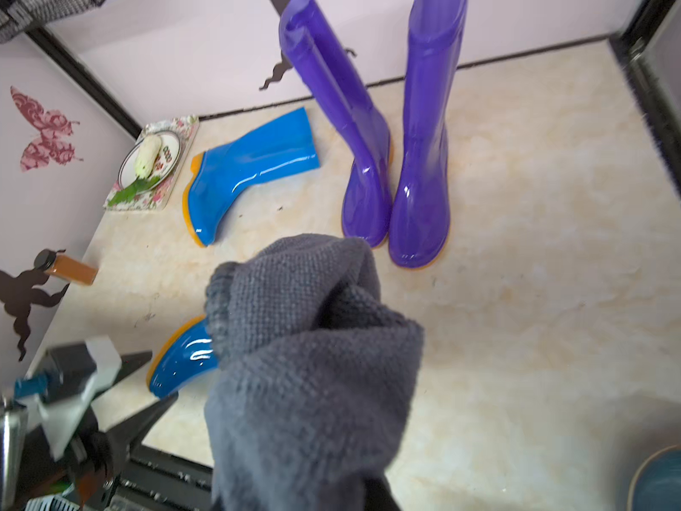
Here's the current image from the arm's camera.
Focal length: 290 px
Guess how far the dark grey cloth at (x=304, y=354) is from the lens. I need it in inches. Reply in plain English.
Approximately 2.3 inches.
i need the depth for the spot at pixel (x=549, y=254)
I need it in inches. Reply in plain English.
Approximately 17.0 inches.
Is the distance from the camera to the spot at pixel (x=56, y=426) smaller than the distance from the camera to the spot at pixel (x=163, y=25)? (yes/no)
Yes
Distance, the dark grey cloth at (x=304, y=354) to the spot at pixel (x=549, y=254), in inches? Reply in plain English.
It comes to 18.6 inches.
